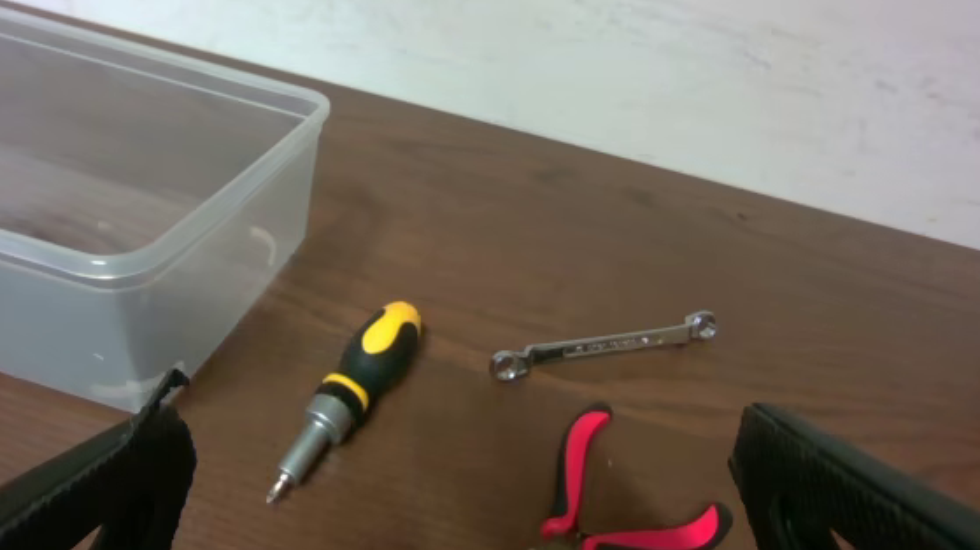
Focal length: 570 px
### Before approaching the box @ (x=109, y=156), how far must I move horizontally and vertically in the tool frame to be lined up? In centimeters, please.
The sideways and vertical offset from the gripper's axis to the box @ (x=109, y=156) is 23 centimeters to the left and 3 centimeters down.

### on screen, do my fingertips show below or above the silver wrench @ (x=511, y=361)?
The fingertips appear below the silver wrench @ (x=511, y=361) in the picture.

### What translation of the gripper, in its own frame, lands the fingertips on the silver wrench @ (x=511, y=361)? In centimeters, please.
You'd move 3 centimeters to the right, 13 centimeters down and 20 centimeters forward.

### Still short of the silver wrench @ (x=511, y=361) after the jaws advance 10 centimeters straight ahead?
Yes

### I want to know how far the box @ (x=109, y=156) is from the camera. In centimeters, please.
I'd estimate 37 centimeters.

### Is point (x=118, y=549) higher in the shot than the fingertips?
No.

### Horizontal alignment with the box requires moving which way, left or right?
Left, as far as I can tell.

